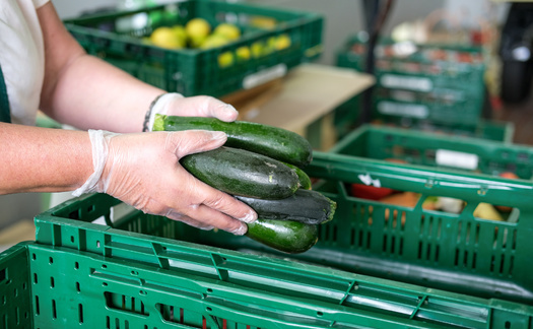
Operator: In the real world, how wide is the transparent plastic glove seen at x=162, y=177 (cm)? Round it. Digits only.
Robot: 11
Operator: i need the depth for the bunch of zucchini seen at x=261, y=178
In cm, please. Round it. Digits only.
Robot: 117
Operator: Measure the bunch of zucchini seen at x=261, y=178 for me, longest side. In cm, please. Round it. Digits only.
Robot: 26
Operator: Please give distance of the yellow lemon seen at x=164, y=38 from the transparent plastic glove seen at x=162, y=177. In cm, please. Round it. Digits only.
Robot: 98
